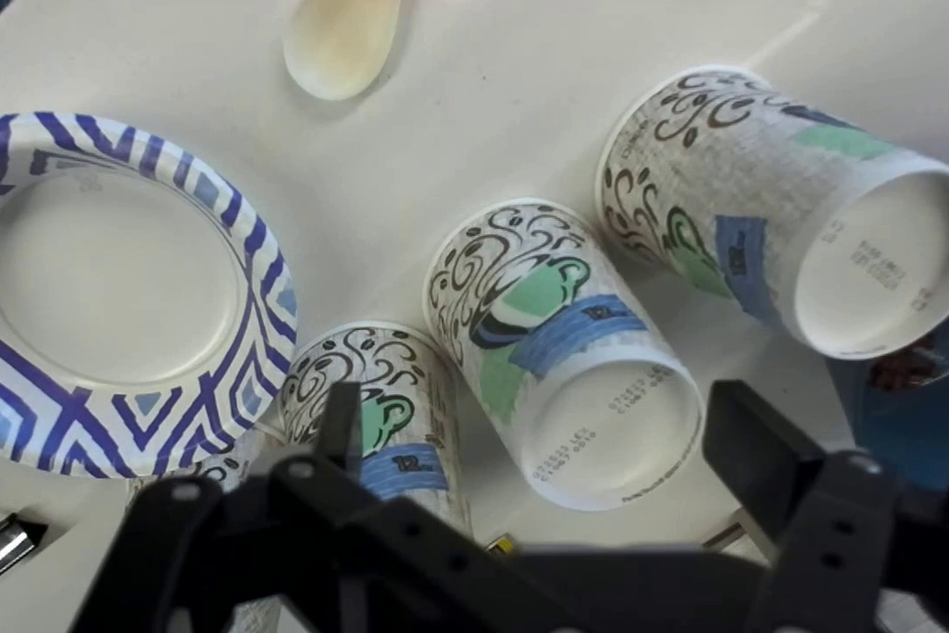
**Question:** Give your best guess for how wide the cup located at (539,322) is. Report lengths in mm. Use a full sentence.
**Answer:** The span of the cup located at (539,322) from edge to edge is 63 millimeters.

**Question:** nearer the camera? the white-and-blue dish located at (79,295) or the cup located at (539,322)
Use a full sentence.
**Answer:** When the white-and-blue dish located at (79,295) and the cup located at (539,322) are compared by distance to the camera, the closer is the cup.

